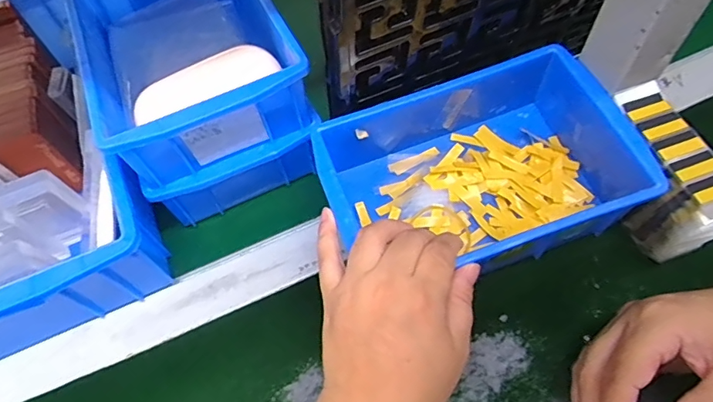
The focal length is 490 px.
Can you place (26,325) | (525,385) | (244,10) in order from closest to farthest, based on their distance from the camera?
(525,385) < (26,325) < (244,10)

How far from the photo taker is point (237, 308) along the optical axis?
348 millimetres

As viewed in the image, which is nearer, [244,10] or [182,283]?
[182,283]

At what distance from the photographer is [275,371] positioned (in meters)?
0.325

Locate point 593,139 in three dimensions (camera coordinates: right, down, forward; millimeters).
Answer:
(168, -44, 348)

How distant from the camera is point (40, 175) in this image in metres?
0.321

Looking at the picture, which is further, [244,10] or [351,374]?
[244,10]

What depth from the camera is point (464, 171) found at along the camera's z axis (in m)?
0.367

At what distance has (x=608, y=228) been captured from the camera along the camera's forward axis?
34.7 centimetres

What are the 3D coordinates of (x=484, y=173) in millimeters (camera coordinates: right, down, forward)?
(97, -21, 368)

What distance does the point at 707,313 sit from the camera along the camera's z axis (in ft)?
0.833

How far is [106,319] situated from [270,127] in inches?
7.23

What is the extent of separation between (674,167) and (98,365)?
1.311 feet

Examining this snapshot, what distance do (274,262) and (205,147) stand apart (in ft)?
0.323

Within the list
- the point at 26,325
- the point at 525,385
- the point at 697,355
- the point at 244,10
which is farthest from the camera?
the point at 244,10

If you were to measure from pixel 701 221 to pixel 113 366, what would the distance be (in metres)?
0.387

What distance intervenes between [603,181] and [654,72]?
0.264 feet

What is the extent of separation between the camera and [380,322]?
251 millimetres

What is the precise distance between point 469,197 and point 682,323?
0.153m

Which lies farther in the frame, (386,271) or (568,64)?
(568,64)

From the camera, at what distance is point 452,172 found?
14.51 inches

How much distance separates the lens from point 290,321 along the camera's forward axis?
1.127 feet

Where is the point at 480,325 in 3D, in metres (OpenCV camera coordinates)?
(0.083, 0.084, 0.328)
